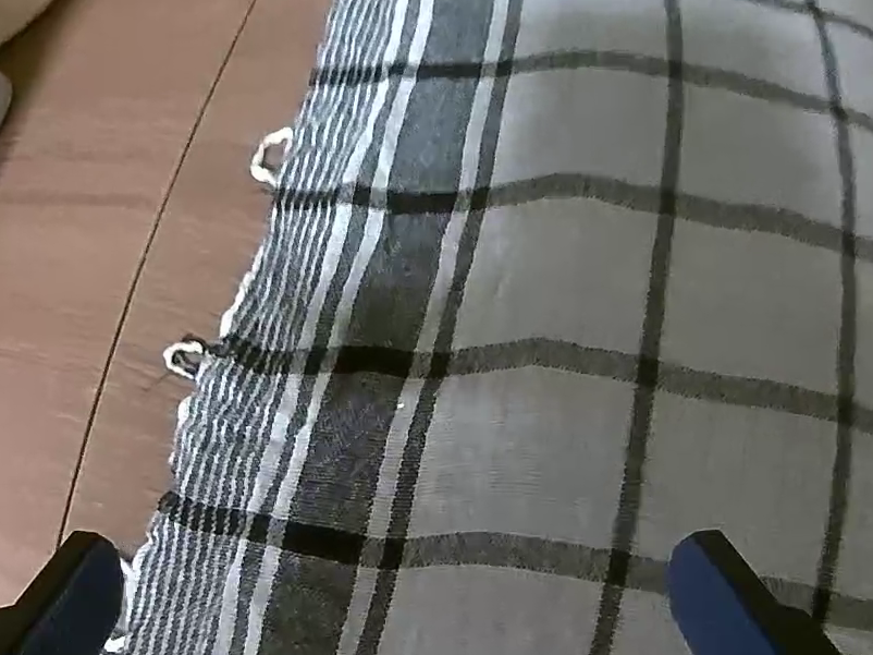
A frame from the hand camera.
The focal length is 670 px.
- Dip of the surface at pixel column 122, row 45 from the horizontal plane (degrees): 0
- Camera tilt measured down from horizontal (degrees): 68
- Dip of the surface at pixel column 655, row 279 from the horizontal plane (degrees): 2
